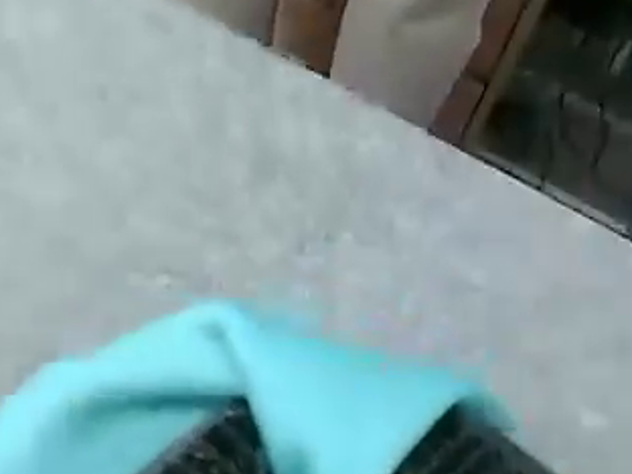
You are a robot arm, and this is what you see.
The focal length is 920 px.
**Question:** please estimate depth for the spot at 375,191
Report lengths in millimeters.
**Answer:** I'd say 452 mm.

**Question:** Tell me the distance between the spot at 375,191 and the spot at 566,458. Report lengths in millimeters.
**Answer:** About 156 mm apart.

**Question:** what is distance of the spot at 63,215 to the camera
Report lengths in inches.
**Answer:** It's roughly 16.6 in from the lens.

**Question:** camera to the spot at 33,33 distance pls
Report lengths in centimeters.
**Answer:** That's 47.6 cm.

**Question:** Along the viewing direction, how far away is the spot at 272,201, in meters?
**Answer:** Around 0.440 m.

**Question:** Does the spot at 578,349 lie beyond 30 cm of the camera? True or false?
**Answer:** true

